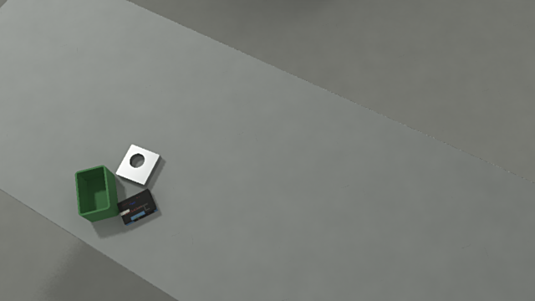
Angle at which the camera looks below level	67 deg
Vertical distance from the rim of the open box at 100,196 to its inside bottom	1.9 inches
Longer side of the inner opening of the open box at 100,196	3.5 inches
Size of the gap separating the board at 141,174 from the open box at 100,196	0.3 inches
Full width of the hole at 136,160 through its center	1.4 inches
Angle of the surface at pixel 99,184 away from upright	90 deg
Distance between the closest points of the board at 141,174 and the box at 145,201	0.4 inches
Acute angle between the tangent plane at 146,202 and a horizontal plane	0 deg
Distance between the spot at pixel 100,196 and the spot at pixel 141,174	3.9 inches
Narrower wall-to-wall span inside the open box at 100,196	2.2 inches
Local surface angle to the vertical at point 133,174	89 deg
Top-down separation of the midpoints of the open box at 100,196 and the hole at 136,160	4.1 inches
